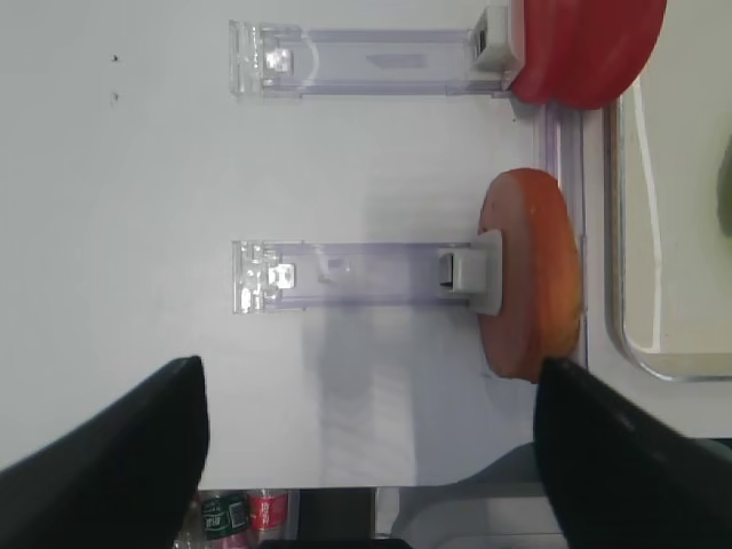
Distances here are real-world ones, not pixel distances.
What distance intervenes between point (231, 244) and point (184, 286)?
33 mm

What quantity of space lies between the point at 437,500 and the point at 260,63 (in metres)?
0.281

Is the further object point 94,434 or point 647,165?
point 647,165

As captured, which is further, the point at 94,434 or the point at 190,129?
the point at 190,129

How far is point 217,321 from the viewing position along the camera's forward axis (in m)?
0.296

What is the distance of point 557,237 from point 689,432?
17.7cm

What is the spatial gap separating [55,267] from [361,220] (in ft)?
0.529

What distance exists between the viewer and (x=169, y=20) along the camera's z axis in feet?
0.984

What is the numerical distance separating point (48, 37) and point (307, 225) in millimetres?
167

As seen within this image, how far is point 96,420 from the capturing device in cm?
9.0

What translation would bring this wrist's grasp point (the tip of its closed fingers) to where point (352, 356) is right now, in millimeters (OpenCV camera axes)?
(-9, 29, 178)

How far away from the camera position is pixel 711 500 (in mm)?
67

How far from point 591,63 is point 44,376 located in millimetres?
305

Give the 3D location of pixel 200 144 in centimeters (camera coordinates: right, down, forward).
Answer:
(-8.8, -5.6, 29.8)

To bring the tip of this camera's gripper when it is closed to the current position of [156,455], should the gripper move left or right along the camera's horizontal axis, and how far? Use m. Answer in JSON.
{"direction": "left", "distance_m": 0.036}

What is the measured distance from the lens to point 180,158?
0.977ft

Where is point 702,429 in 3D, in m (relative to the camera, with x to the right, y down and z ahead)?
(0.182, 0.098, 0.307)

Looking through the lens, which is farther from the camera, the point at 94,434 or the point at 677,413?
the point at 677,413

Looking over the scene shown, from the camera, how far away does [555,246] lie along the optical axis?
208 mm

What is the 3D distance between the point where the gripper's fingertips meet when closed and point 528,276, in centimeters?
11.3

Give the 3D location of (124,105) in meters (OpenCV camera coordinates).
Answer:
(-0.128, -0.076, 0.297)

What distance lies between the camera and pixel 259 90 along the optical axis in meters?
0.301

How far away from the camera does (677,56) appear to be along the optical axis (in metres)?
0.311

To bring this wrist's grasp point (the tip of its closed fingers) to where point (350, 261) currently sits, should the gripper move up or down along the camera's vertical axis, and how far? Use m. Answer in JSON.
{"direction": "up", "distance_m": 0.022}

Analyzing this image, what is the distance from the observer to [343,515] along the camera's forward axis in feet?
0.993
